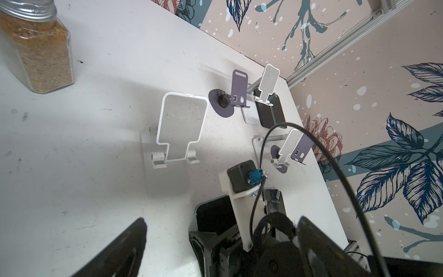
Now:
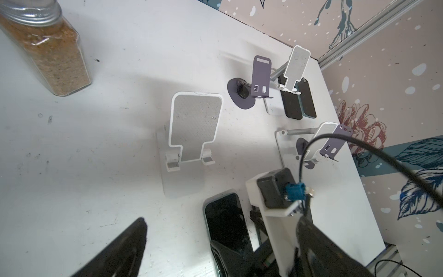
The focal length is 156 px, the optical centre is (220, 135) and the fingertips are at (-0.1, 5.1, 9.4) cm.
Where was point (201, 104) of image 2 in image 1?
[188, 104]
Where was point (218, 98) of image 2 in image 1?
[204, 100]
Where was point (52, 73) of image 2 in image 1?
[35, 68]
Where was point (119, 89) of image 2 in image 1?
[103, 91]
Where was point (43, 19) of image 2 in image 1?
[39, 15]
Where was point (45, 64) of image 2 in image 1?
[30, 58]
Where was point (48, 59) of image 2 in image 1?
[35, 54]
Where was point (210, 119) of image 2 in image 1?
[196, 120]
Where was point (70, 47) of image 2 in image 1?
[60, 44]
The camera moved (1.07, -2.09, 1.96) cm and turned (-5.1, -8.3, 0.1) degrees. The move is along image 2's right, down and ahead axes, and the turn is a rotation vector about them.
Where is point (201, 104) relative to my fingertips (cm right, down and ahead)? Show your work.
Match in image 1: (188, 104)
Lens distortion: small
Without the rotation = (188, 104) rotated by (5.1, 8.3, -0.1) degrees = (211, 90)
Shift in y = 90 - 104 = -14 px
Pixels from centre = 90 - 135 = -45 px
Depth = (focal length * move down - pixels from centre * move ahead) / shift = (156 * (-2.09) - (-45) * 1.96) / (-14) = (-326.04 - (-88.2)) / (-14) = -237.84 / (-14) = 17.0 cm
Right of the camera: about -2.1 cm
Down from the camera: about -3.1 cm
Offset = (right, down, depth) - fingertips = (-2.1, -3.1, 17.0) - (-0.1, 5.1, 9.4) = (-2.0, -8.2, 7.6) cm
If I closed now, would that point be between the fingertips? no
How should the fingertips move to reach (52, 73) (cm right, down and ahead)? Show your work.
Match in image 1: (35, 68)
Lens distortion: small
Without the rotation = (35, 68) rotated by (5.1, 8.3, -0.1) degrees = (76, 62)
Shift in x = 76 - 52 = 24 px
Pixels from centre = 76 - 220 = -144 px
Depth = (focal length * move right - pixels from centre * move ahead) / shift = (156 * 1.07 - (-144) * 1.96) / 24 = (166.92 - (-282.24)) / 24 = 449.16 / 24 = 18.7 cm
Right of the camera: about -20.3 cm
Down from the camera: about -6.8 cm
Offset = (right, down, depth) - fingertips = (-20.3, -6.8, 18.7) - (-0.1, 5.1, 9.4) = (-20.2, -11.9, 9.3) cm
If I closed now, would that point be between the fingertips? no
